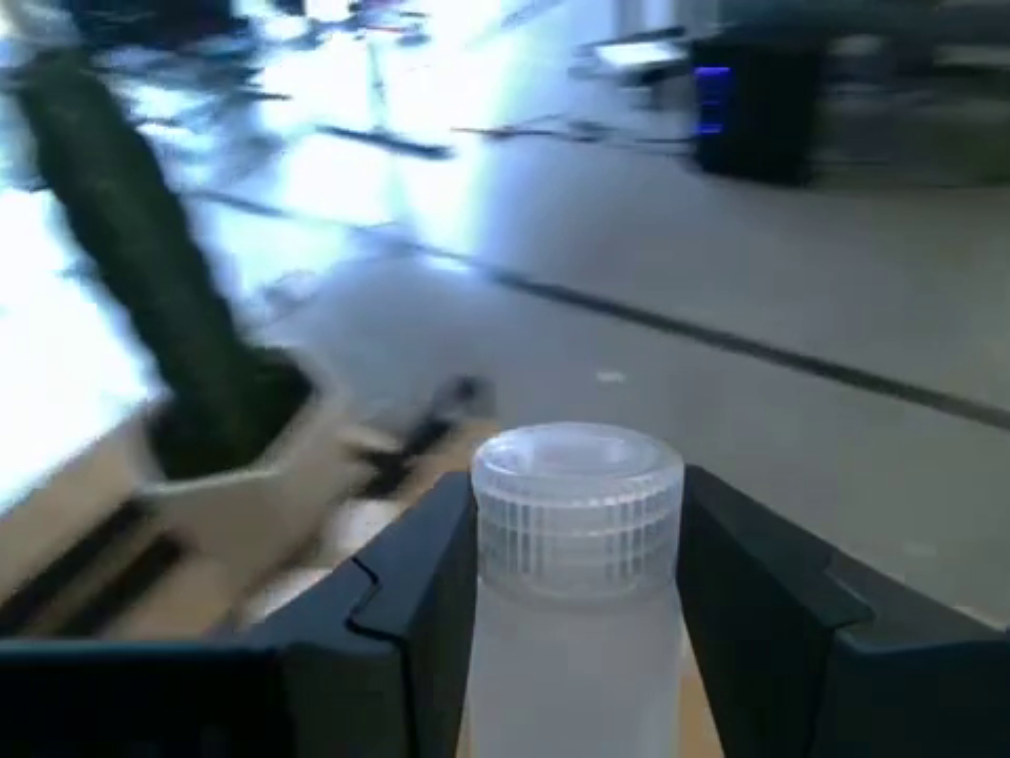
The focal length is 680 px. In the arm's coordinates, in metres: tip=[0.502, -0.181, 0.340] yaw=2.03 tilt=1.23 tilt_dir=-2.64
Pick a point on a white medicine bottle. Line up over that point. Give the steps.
White medicine bottle: pixel (575, 601)
Where the gripper would land: (579, 496)
Offset right in the image: about -0.001 m
Offset up in the image: about -0.020 m
Image right, in the arm's axes = (cos(yaw), sin(yaw)) = (cos(2.03), sin(2.03)) = (-0.443, 0.896)
Image up, in the arm's axes = (-sin(yaw), cos(yaw)) = (-0.896, -0.443)
Move = offset right * image right + offset up * image up = -0.001 * (-0.443, 0.896) + (-0.020) * (-0.896, -0.443) = (0.018, 0.008) m
Target = tip + move = (0.502, -0.181) + (0.018, 0.008) = (0.520, -0.173) m
Distance to move = sqrt(0.018^2 + 0.008^2) = 0.01970 m
Lined up already (within 0.02 m)? 0.01970 < 0.02, so yes
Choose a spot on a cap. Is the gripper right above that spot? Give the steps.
Cap: pixel (575, 516)
Where the gripper would land: (579, 496)
Offset right in the image: about 0.000 m
Offset up in the image: about -0.014 m
Image right, in the arm's axes = (cos(yaw), sin(yaw)) = (cos(2.03), sin(2.03)) = (-0.443, 0.896)
Image up, in the arm's axes = (-sin(yaw), cos(yaw)) = (-0.896, -0.443)
Move = offset right * image right + offset up * image up = 0.000 * (-0.443, 0.896) + (-0.014) * (-0.896, -0.443) = (0.013, 0.006) m
Target = tip + move = (0.502, -0.181) + (0.013, 0.006) = (0.515, -0.175) m
Distance to move = sqrt(0.013^2 + 0.006^2) = 0.014 m
Lined up (within 0.02 m)? 0.014 < 0.02, so yes
